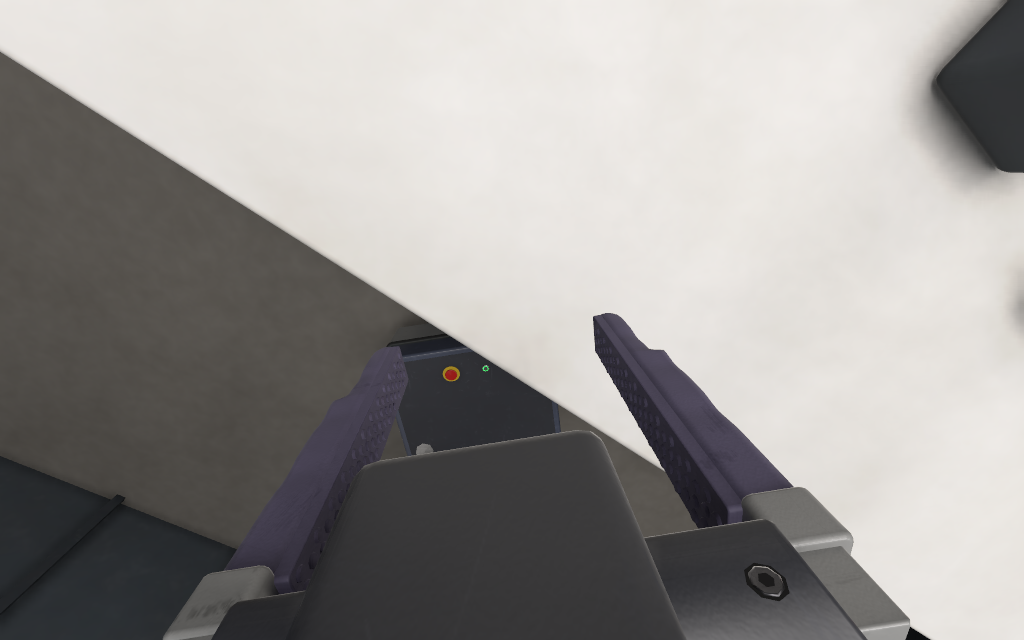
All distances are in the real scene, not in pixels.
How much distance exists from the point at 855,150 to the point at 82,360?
2009 mm

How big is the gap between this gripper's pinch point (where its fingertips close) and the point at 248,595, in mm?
114

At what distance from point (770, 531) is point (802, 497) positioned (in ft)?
0.07

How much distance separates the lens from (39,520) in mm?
1359

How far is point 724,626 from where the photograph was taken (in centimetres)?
4.6

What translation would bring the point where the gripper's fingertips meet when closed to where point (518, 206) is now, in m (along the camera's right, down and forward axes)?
(0.012, -0.123, 0.218)

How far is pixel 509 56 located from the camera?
0.34m

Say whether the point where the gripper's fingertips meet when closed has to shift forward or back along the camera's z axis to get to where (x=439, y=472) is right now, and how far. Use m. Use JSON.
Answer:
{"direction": "back", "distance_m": 0.123}

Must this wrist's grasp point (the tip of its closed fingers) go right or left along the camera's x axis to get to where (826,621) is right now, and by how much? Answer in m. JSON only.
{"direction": "right", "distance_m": 0.042}

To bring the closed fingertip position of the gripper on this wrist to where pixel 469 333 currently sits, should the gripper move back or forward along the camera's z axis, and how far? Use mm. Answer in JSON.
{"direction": "forward", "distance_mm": 265}

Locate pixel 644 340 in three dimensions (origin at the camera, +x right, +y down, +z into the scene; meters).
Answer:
(0.150, 0.023, 0.449)

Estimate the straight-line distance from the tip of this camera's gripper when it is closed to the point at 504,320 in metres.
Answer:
0.26

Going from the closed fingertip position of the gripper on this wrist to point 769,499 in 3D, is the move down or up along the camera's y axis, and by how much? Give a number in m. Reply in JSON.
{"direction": "down", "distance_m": 0.020}

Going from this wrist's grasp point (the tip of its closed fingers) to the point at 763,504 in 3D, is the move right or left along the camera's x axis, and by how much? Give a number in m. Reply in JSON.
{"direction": "right", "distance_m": 0.050}

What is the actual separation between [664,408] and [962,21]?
52.2cm

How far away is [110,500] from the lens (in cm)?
148.9

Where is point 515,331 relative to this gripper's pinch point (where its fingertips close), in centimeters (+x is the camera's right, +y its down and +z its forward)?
(0.9, 0.1, 26.7)

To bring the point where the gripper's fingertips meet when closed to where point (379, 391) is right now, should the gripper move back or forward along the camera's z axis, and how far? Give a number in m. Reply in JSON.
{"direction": "back", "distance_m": 0.035}

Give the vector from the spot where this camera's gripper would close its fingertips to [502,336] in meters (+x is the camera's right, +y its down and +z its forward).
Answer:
(-0.005, 0.006, 0.268)

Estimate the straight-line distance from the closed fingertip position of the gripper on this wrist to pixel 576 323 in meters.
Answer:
0.28
